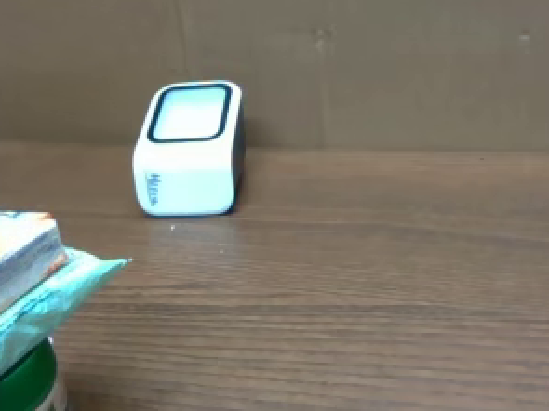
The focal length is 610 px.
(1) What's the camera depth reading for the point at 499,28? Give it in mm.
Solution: Estimated at 546 mm.
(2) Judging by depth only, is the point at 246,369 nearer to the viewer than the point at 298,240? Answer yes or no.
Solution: yes
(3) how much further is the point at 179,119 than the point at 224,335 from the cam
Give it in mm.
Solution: My estimate is 157 mm.
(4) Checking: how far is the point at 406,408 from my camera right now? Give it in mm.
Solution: Roughly 328 mm.
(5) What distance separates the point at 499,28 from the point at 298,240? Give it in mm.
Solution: That's roughly 273 mm.
